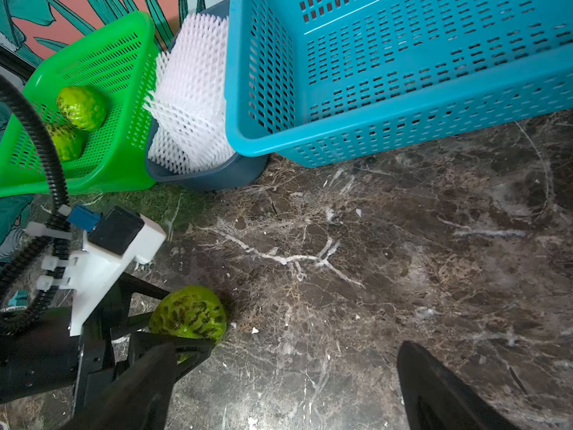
The fingertips would draw level with the blue basket near column 425, row 123 after a forward move of 14.8 centimetres.
In the plane at right angles to the fingers, the tool must move to align with the blue basket near column 425, row 123 by 11.6 centimetres right and 6.7 centimetres up.
